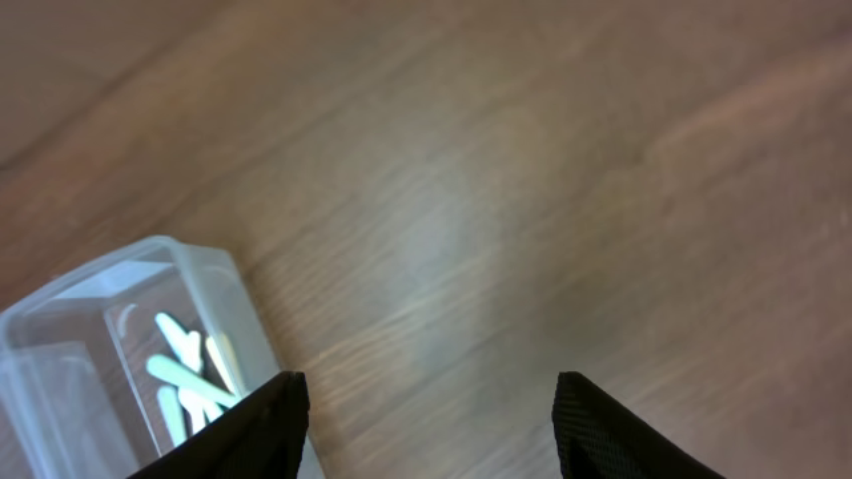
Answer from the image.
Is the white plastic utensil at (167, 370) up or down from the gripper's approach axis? It's down.
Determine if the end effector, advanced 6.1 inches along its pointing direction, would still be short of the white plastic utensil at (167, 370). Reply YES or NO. YES
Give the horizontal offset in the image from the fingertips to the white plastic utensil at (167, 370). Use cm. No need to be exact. Should be 26 centimetres left.
